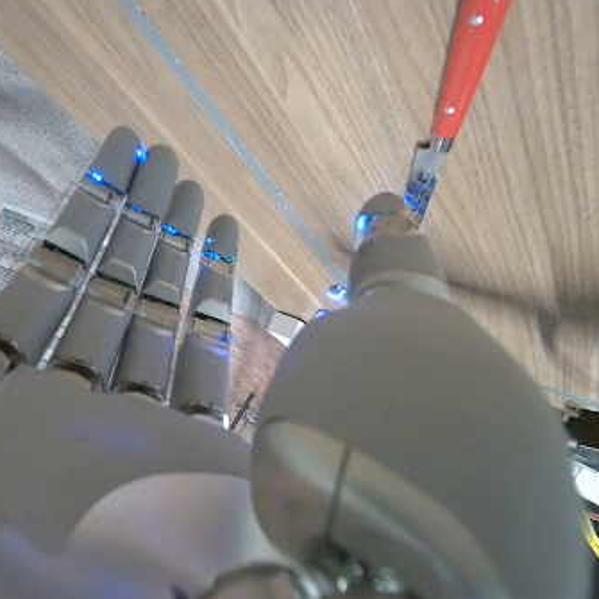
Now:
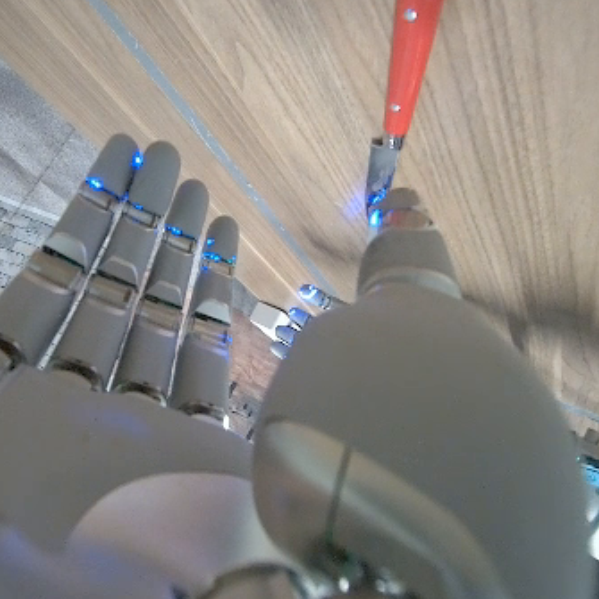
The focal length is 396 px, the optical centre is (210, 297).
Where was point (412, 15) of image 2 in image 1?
[478, 19]
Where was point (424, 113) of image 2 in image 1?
[475, 115]
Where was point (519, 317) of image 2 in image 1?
[552, 314]
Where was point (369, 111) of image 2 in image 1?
[416, 115]
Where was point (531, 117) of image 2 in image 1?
[588, 114]
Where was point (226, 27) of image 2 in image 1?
[274, 40]
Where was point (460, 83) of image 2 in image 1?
[516, 84]
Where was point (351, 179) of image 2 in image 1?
[390, 183]
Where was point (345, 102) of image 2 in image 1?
[392, 108]
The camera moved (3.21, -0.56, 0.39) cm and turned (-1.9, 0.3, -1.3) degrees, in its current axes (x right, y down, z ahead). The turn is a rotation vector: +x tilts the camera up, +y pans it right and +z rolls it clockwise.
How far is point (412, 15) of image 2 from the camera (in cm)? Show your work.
Same point in image 1: (478, 19)
Lens distortion: small, but non-square pixels can throw off triangulation
Estimated depth: about 15.6 cm
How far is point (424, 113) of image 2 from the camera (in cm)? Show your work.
Same point in image 1: (475, 115)
Lens distortion: small, but non-square pixels can throw off triangulation
Estimated depth: about 21.0 cm
